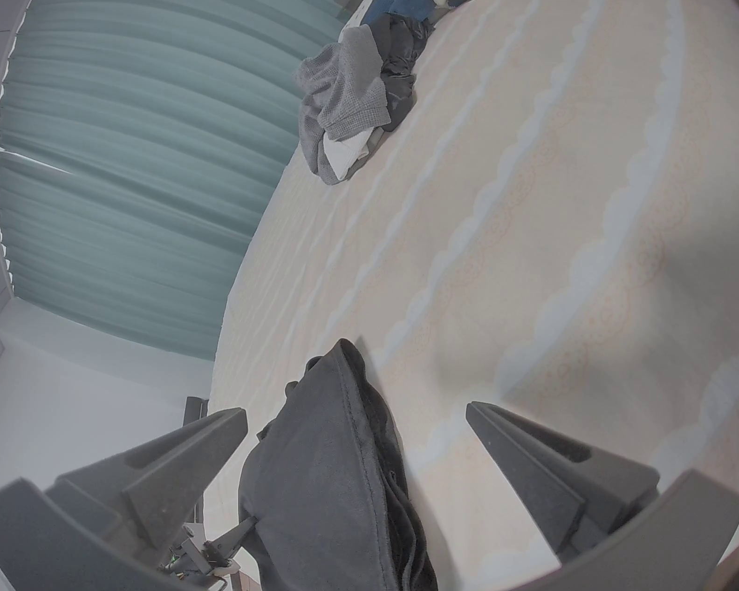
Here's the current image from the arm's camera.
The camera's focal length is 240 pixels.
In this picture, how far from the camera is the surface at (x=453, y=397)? approx. 0.124 m
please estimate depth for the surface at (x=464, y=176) approx. 0.159 m
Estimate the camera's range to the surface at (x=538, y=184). approx. 0.113 m
